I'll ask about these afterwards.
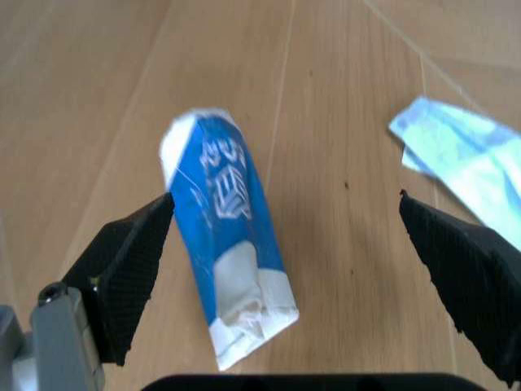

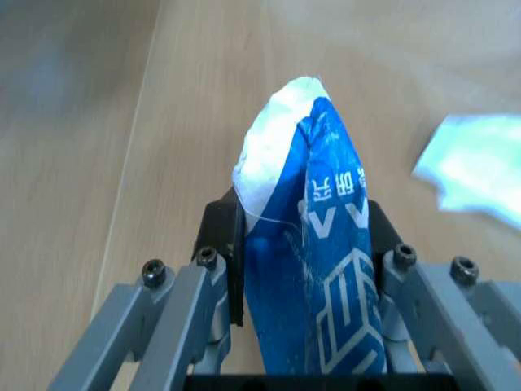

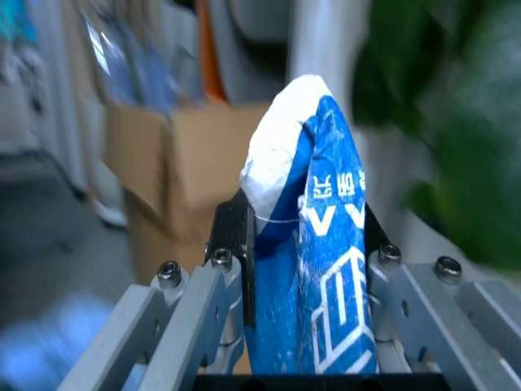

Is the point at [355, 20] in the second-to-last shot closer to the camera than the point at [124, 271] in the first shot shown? No
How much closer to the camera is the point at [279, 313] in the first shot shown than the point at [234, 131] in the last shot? 19.1 inches
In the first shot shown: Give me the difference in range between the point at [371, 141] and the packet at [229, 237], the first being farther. 4.0 inches
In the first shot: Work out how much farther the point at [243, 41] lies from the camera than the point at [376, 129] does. 1.8 inches
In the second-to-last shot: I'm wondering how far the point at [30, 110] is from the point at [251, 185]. 13.5 inches
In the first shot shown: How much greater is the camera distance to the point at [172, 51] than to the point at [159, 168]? 2.1 inches
